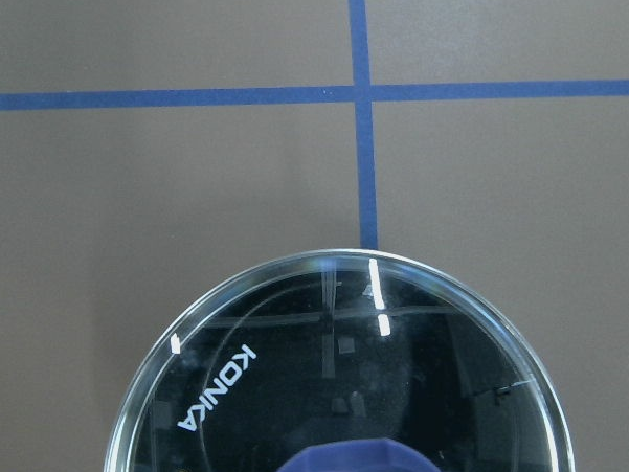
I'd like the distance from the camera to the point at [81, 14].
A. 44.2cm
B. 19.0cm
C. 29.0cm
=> C
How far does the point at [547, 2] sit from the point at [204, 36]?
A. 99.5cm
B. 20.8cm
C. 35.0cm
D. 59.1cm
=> B
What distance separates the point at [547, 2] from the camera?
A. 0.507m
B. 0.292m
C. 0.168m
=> B
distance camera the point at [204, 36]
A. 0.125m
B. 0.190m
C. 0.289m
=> C
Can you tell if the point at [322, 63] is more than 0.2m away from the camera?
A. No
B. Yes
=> B
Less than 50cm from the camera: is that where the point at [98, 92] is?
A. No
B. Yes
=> B
